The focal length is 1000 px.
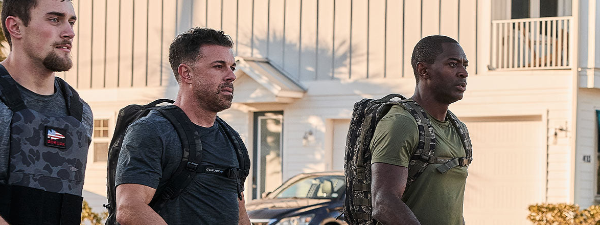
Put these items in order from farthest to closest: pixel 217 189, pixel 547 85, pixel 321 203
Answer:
pixel 547 85, pixel 321 203, pixel 217 189

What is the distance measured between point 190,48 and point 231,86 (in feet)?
0.81

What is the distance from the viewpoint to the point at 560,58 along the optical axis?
17.6 m

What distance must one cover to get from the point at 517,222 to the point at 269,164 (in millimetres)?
5035

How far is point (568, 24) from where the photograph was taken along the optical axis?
1845cm

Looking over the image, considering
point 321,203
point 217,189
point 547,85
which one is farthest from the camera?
point 547,85

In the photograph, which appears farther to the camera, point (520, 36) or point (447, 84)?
point (520, 36)

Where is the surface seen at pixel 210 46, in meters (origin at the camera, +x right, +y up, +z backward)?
(-0.39, 0.29, -4.36)

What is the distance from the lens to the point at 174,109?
422 cm

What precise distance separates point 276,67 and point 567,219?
6442mm

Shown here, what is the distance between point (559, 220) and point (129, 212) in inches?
551

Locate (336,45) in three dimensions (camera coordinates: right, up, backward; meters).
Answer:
(0.70, 1.30, -19.39)

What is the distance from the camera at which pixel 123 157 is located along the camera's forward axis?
4.02m

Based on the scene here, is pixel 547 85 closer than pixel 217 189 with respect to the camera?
No

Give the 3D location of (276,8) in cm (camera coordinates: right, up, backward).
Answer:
(-46, 206, -1990)

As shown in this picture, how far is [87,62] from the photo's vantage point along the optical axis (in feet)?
73.0

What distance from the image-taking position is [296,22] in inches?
777

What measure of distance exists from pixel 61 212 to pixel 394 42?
1581cm

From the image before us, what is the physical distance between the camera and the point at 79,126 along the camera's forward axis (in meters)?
3.50

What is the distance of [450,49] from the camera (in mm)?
4663

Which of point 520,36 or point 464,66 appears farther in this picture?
point 520,36

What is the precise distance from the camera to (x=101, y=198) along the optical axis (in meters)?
21.7

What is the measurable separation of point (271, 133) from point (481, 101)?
170 inches
